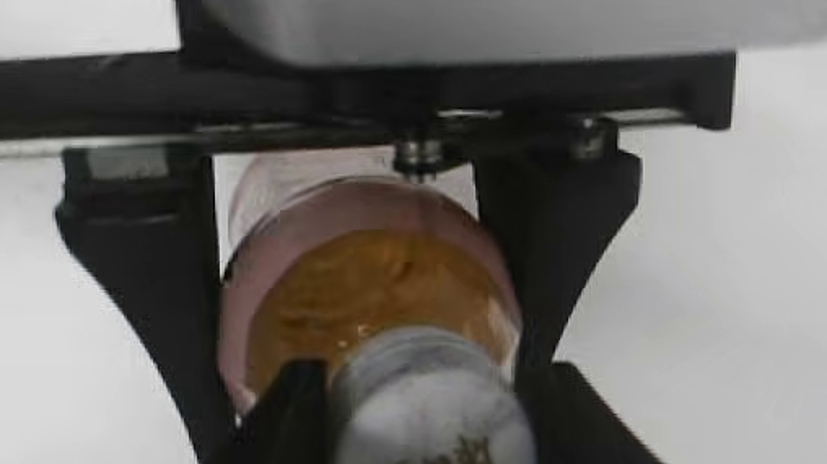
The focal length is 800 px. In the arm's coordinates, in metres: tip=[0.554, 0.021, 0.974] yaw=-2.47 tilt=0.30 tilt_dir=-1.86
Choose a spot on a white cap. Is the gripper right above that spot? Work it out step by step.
White cap: pixel (433, 459)
Spot straight below the gripper: (432, 425)
Error right in the image: about -0.005 m
Error up in the image: about 0.005 m (measured parallel to the ground, though from here the point appears below the landing spot)
Image right, in the arm's axes = (cos(yaw), sin(yaw)) = (cos(-2.47), sin(-2.47)) = (-0.783, -0.622)
Image up, in the arm's axes = (-sin(yaw), cos(yaw)) = (0.622, -0.783)
Move = error right * image right + error up * image up = -0.005 * (-0.783, -0.622) + 0.005 * (0.622, -0.783) = (0.007, -0.001) m
Target = tip + move = (0.554, 0.021) + (0.007, -0.001) = (0.561, 0.020) m
Distance to move = sqrt(0.007^2 + (-0.001)^2) = 0.007 m
Lined up (within 0.02 m)? 0.007 < 0.02, so yes
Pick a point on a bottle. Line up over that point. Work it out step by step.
Bottle: pixel (362, 271)
Spot straight below the gripper: (432, 425)
Error right in the image: about -0.006 m
Error up in the image: about 0.019 m
Image right, in the arm's axes = (cos(yaw), sin(yaw)) = (cos(-2.47), sin(-2.47)) = (-0.783, -0.622)
Image up, in the arm's axes = (-sin(yaw), cos(yaw)) = (0.622, -0.783)
Move = error right * image right + error up * image up = -0.006 * (-0.783, -0.622) + 0.019 * (0.622, -0.783) = (0.017, -0.011) m
Target = tip + move = (0.554, 0.021) + (0.017, -0.011) = (0.571, 0.010) m
Distance to move = sqrt(0.017^2 + (-0.011)^2) = 0.02025 m
Lined up before moving (within 0.02 m)? 0.02025 >= 0.02, so no
